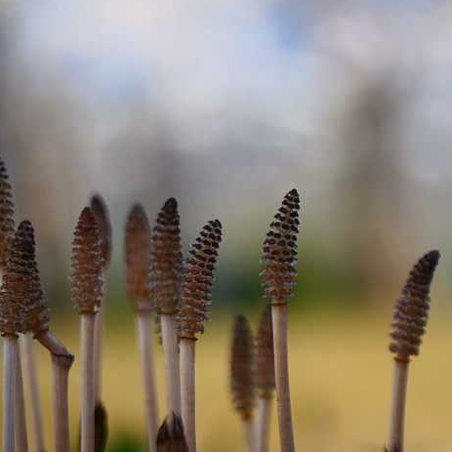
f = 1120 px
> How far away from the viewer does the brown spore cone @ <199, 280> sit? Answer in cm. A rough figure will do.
26 centimetres
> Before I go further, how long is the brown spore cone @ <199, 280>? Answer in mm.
28 millimetres
